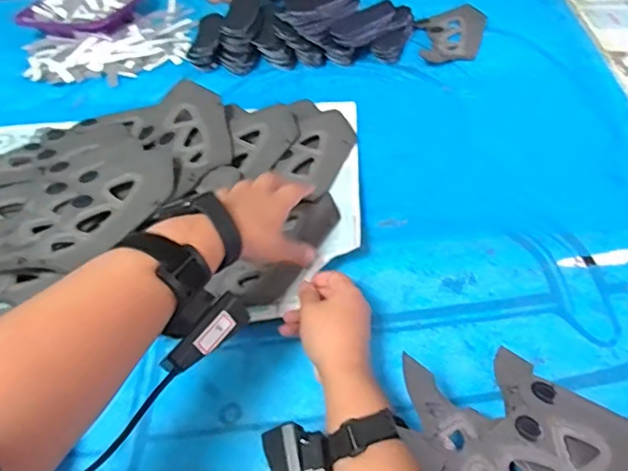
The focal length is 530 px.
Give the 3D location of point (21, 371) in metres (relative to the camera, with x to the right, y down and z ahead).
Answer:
(-0.152, 0.072, 0.289)

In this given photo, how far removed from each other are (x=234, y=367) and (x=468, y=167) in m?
0.391

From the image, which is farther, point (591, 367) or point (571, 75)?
point (571, 75)

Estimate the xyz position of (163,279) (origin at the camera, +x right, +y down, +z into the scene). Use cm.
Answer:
(-10.0, 3.1, 36.7)

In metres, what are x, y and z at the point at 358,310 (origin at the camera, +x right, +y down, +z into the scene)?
(0.040, 0.067, 0.461)

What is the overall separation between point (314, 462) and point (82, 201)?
1.390ft

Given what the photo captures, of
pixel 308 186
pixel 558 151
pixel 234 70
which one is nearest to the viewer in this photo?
pixel 308 186

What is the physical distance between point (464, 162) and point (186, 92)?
15.46 inches

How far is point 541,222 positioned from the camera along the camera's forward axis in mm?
582

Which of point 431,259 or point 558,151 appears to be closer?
point 431,259

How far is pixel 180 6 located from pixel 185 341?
0.910 metres

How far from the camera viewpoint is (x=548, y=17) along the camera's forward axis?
941mm

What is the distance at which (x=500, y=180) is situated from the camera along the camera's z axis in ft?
2.127

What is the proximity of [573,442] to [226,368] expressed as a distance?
0.310 metres

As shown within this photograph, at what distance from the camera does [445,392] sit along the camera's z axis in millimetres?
454

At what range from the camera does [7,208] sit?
674 mm

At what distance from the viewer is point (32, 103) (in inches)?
35.18

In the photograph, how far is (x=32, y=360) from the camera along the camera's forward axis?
0.294m

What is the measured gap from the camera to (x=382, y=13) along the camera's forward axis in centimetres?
90.9

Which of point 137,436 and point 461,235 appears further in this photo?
point 461,235

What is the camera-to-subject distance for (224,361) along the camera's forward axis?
1.647 ft

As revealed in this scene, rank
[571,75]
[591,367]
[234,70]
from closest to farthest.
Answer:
[591,367] < [571,75] < [234,70]

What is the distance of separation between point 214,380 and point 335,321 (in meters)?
0.132
